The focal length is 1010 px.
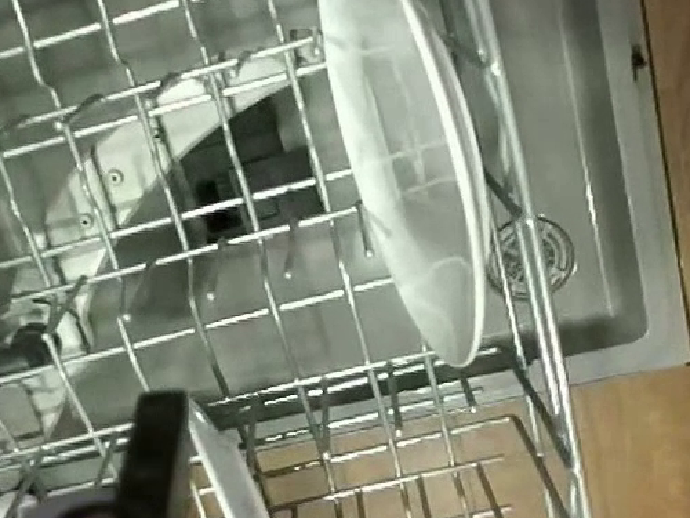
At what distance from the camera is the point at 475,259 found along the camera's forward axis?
15.21 inches

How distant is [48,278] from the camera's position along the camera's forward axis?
56.1 centimetres

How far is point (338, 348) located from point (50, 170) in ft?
0.644

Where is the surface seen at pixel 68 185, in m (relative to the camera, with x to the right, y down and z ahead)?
(-0.157, -0.041, 0.570)

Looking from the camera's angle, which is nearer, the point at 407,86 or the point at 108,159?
the point at 407,86

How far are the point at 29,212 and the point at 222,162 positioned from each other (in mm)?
114

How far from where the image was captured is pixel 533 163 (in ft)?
3.023

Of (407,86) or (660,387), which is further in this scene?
(660,387)

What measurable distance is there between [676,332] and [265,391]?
529 mm

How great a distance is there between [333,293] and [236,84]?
126mm

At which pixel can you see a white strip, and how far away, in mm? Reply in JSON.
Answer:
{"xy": [244, 502], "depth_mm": 499}

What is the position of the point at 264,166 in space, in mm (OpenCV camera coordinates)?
(-47, -52, 578)

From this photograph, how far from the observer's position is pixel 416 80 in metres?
0.399

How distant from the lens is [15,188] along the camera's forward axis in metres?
0.568

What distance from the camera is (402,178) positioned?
0.505 m

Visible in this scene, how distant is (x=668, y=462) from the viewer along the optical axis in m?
1.251

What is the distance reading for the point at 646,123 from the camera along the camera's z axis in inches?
35.85

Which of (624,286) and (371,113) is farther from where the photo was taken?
(624,286)
